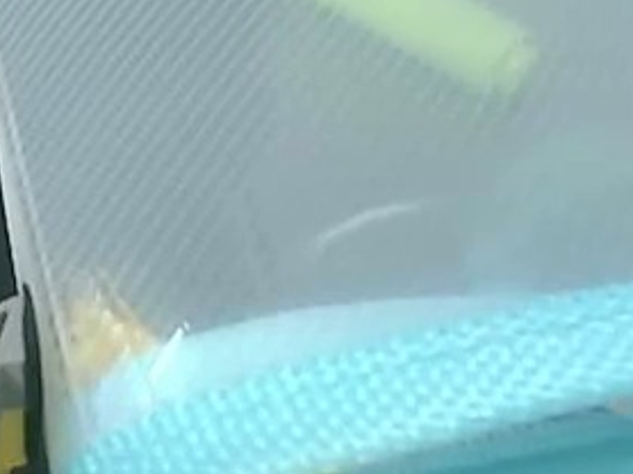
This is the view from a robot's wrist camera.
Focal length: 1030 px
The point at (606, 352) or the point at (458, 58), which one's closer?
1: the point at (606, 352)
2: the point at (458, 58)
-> 1
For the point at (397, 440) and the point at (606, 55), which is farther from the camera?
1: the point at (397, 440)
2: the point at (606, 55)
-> 2
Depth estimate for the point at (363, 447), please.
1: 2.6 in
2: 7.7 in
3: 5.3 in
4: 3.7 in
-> 4
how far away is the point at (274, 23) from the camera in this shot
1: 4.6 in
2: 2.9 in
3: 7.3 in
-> 3
